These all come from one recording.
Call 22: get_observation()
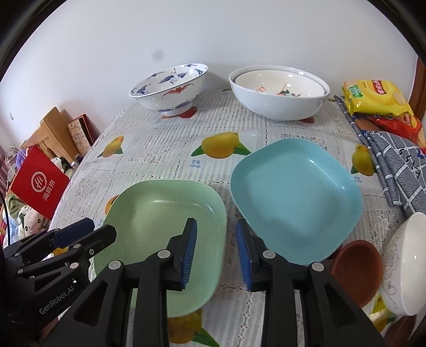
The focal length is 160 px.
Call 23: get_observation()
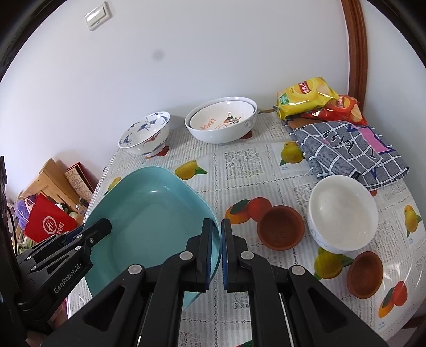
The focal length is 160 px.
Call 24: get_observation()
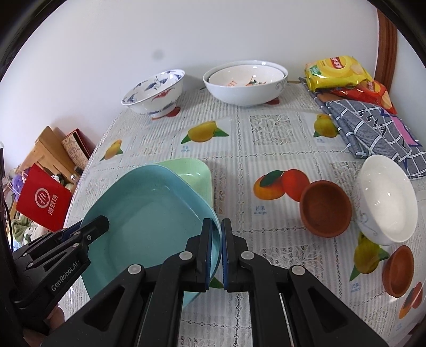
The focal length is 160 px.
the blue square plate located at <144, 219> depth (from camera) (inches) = 6.3
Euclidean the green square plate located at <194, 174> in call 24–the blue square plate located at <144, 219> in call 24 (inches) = 3.9
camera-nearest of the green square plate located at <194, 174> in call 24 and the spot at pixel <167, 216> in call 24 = spot at pixel <167, 216> in call 24
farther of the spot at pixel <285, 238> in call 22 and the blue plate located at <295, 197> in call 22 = blue plate located at <295, 197> in call 22
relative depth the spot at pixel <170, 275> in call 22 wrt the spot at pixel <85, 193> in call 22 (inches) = -6.8
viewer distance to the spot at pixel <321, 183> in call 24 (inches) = 6.8
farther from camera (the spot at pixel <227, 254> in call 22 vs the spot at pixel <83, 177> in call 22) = spot at pixel <83, 177> in call 22
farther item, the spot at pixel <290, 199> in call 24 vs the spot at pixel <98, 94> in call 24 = spot at pixel <98, 94> in call 24
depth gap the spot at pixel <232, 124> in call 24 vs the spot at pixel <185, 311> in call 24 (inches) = 6.0
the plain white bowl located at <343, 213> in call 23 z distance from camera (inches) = 8.5
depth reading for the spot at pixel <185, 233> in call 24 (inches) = 5.9
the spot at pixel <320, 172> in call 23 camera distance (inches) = 10.4
